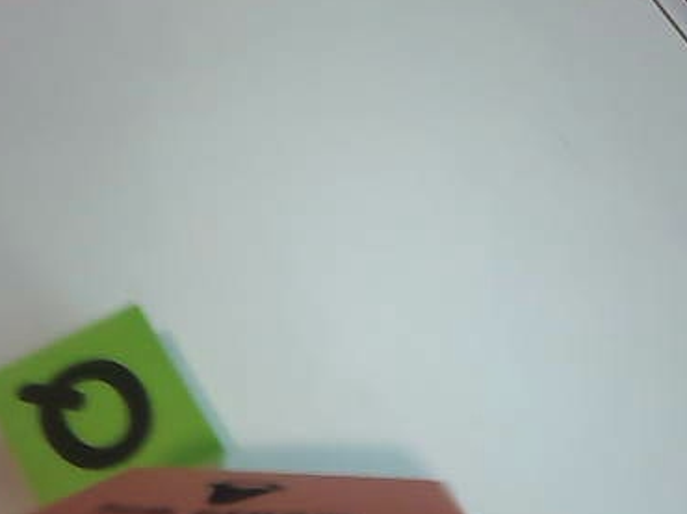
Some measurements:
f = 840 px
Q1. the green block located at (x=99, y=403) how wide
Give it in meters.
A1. around 0.048 m

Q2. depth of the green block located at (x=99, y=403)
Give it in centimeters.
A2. around 23.5 cm

